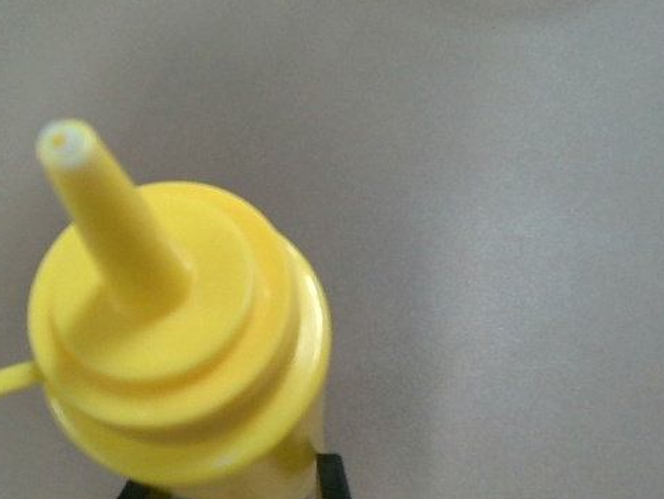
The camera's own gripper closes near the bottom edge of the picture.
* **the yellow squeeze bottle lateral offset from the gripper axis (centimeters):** 0.6 left
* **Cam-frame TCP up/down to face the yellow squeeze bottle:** up
